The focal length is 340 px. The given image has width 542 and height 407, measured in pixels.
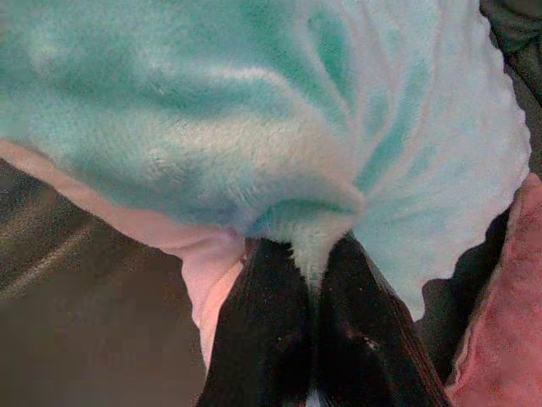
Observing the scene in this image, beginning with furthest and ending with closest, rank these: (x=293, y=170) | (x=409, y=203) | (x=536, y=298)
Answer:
(x=536, y=298) > (x=409, y=203) > (x=293, y=170)

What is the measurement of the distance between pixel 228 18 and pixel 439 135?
0.304 feet

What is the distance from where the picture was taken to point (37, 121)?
68 millimetres

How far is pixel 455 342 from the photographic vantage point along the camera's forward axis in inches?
8.86

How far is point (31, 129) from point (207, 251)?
5.2cm

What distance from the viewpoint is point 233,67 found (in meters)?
0.064

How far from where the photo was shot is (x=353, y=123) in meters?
0.077

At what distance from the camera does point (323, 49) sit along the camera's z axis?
0.234 ft

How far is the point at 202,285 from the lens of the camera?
11.0 cm

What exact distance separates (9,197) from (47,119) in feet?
0.287

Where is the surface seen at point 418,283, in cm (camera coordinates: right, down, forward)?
(6.4, 3.6, 14.5)

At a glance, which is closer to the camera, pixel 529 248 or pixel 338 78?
pixel 338 78

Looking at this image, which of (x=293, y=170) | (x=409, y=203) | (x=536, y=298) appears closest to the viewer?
(x=293, y=170)

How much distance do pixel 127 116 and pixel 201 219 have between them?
2.6 cm

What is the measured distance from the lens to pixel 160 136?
64mm

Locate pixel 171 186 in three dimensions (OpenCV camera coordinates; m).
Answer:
(-0.019, -0.002, 0.066)

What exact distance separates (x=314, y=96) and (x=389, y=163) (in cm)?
4.4

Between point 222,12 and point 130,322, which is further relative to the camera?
point 130,322

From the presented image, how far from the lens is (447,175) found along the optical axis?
0.133 metres

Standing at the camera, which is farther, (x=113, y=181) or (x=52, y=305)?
(x=52, y=305)

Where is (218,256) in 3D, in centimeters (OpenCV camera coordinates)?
(-1.5, 1.6, 9.8)

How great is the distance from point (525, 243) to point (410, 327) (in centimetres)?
24.8

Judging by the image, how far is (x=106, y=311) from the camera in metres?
0.141
